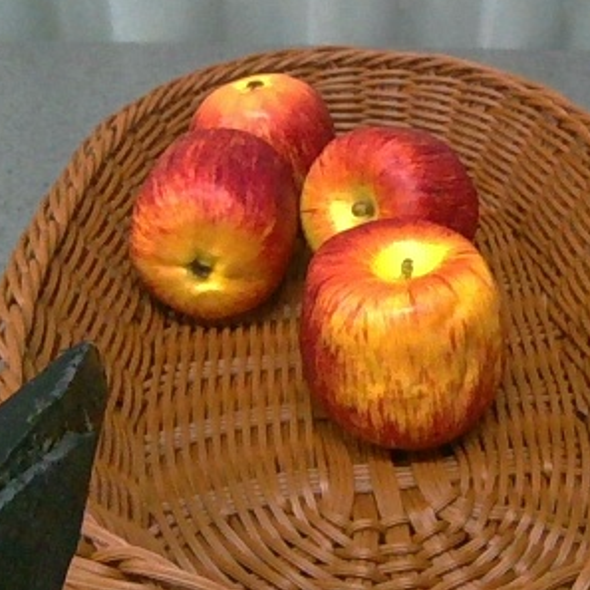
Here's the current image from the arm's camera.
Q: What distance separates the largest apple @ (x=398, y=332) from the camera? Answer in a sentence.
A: From the lens, the largest apple @ (x=398, y=332) is about 238 millimetres away.
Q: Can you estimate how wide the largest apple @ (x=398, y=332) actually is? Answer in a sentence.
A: The physical width of the largest apple @ (x=398, y=332) comes out to 64 millimetres.
